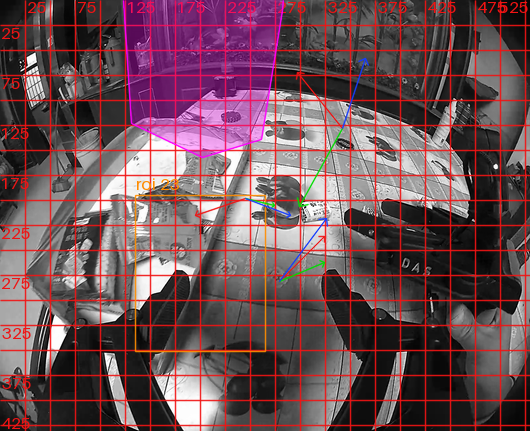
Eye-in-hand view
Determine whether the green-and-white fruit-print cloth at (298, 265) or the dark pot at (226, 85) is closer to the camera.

The green-and-white fruit-print cloth.

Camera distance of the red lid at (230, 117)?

0.368 meters.

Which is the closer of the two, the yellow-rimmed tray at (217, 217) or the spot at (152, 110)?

The yellow-rimmed tray at (217, 217).

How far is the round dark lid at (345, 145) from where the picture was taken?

0.329 meters.

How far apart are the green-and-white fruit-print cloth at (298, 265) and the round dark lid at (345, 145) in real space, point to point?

0.256 meters.

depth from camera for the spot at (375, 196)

0.252 meters.

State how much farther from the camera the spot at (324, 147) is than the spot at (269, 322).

0.165 meters.

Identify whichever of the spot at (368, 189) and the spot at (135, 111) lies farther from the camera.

The spot at (135, 111).

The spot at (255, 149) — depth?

0.307 meters.

